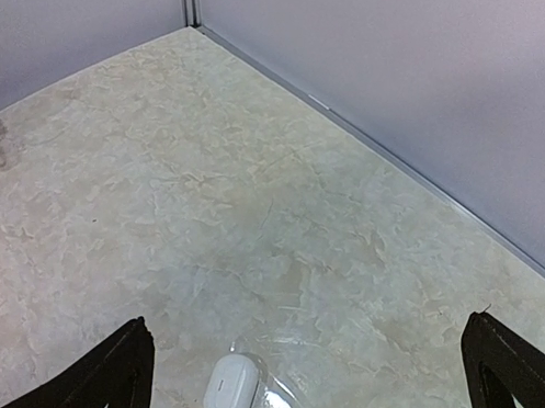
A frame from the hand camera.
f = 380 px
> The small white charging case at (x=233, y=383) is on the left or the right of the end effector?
left
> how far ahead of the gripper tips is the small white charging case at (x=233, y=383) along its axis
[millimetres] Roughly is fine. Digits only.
100
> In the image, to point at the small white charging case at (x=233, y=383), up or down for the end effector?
down
